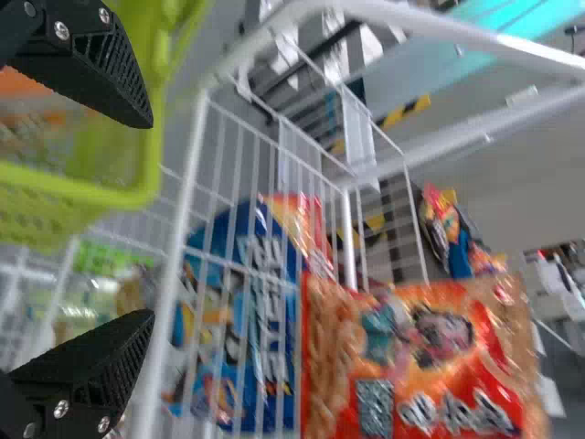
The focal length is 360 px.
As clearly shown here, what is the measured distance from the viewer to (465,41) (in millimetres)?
317

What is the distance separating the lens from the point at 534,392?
0.932 ft

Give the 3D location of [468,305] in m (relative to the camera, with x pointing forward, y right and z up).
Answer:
(0.324, 0.155, -0.080)

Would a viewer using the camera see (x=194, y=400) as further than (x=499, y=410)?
Yes

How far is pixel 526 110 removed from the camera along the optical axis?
1.265ft

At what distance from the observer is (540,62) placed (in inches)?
13.18

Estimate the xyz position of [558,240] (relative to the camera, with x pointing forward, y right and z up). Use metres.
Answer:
(1.806, 1.323, -0.115)

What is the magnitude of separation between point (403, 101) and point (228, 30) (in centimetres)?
106.1

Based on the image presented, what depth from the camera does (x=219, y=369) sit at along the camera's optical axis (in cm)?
39.0

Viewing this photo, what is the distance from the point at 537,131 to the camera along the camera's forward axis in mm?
1423

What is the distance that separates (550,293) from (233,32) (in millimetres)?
6664

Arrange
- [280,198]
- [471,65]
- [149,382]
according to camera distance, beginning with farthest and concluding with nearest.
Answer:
[471,65] > [280,198] > [149,382]

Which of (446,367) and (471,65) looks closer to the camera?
(446,367)

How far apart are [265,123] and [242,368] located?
1.819 m

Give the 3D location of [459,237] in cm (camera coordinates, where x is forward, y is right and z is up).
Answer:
(136.7, 62.0, -7.6)

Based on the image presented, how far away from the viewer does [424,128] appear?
6.146 feet

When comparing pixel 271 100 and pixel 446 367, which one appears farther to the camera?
pixel 271 100

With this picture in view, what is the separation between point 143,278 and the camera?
48.2 cm

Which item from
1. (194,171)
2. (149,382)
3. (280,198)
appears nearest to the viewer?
(149,382)

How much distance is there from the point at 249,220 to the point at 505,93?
1648mm

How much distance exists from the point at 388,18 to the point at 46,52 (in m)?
0.275

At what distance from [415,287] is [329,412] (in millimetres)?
140

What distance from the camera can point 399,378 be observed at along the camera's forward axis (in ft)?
1.012
